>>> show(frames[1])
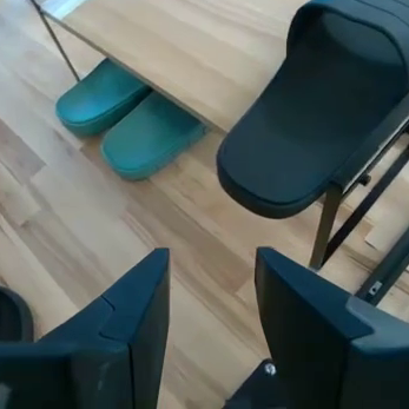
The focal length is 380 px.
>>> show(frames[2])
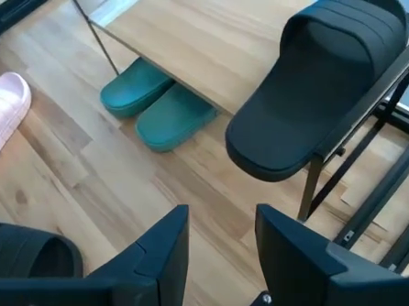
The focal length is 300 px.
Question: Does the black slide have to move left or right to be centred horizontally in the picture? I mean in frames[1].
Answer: left

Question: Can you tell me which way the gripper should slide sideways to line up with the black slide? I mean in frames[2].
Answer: right

